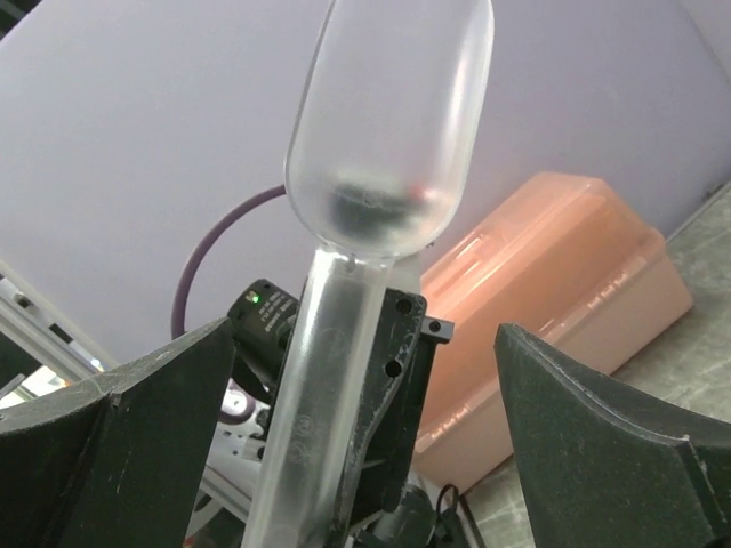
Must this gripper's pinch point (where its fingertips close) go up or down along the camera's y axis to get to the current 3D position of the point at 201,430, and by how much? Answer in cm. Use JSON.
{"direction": "down", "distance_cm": 2.1}

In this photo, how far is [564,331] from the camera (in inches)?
22.25

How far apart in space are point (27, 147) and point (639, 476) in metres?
0.887

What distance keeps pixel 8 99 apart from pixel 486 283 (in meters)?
0.726

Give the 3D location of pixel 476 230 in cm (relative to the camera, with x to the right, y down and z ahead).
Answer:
(16.0, -6.3, 70.5)

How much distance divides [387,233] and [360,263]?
0.013 metres

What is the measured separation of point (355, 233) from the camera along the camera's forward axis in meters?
0.150

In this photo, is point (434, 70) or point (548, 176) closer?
point (434, 70)

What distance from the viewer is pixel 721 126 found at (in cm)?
76.5

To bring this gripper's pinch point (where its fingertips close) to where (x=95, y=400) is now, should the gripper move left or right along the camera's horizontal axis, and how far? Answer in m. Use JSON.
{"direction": "left", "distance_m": 0.046}

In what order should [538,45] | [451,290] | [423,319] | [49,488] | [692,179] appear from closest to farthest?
1. [49,488]
2. [423,319]
3. [451,290]
4. [538,45]
5. [692,179]

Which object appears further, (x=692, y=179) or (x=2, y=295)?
(x=692, y=179)

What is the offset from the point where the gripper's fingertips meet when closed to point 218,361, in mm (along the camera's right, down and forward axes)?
(-39, 6, -12)

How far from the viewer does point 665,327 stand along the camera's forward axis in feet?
1.933

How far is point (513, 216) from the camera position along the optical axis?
639mm

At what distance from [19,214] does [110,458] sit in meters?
0.837

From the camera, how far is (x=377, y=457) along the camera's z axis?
22.3cm

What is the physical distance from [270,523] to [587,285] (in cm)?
50.2

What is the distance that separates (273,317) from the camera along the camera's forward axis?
1.049ft

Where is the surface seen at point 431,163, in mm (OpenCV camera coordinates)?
(20, -33, 146)

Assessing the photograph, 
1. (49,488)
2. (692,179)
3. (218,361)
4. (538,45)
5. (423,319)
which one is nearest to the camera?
(49,488)

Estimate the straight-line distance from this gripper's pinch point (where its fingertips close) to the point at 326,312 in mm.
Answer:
13

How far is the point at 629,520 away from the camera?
0.222 feet

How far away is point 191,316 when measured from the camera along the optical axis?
0.768m

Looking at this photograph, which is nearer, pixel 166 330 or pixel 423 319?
pixel 423 319

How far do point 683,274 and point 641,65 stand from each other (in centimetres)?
32.7

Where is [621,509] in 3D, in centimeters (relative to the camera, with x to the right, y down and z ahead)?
(3.7, 3.4, 7.0)
